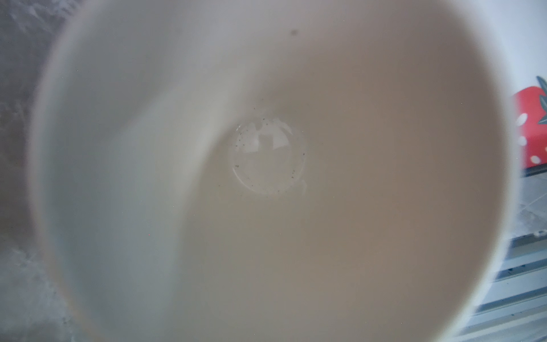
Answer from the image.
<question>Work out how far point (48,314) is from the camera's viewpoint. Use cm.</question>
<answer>approx. 15.1 cm</answer>
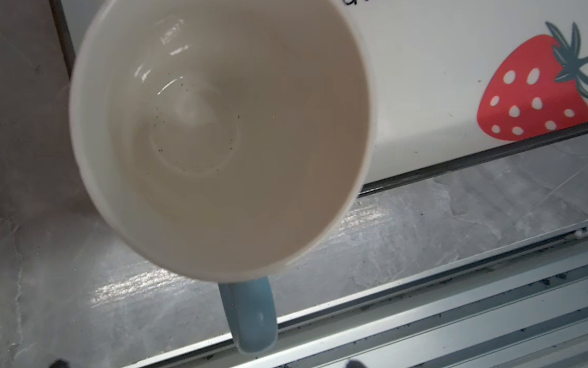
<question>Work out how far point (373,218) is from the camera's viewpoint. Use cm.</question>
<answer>approx. 23.9 cm</answer>
